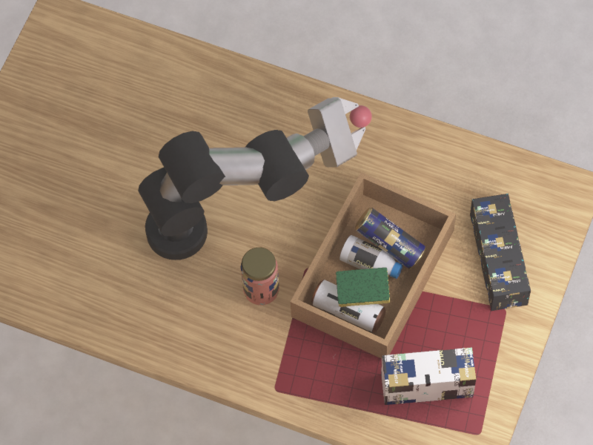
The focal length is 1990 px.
As far as I can tell, the can located at <391, 238> is 3.74 m from the camera.
Measured point to point, the point at <438, 300> and the sponge located at <362, 287> are 0.17 m apart.
The image puts the sponge located at <362, 287> at a depth of 3.71 m.
Relative to the camera, the jar located at <259, 276> sits at a depth of 3.68 m.
The point at <460, 357> appears at a camera distance of 3.63 m.
The straight-line distance between the can located at <391, 238> and the jar located at <259, 276> is 0.26 m.
